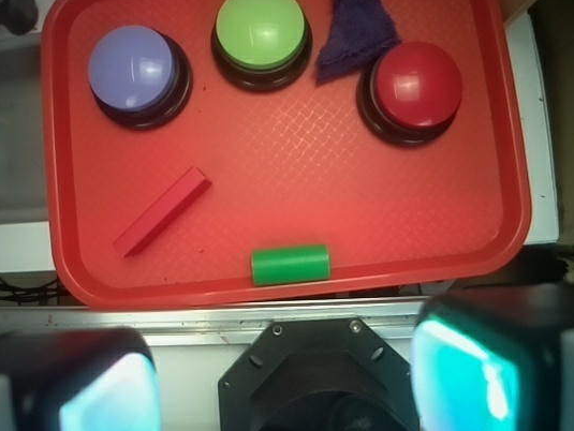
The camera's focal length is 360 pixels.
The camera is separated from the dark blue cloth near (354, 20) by 29.5 cm.
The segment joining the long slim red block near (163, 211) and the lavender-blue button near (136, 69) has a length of 11.5 cm.
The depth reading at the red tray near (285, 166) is 30.5 cm.
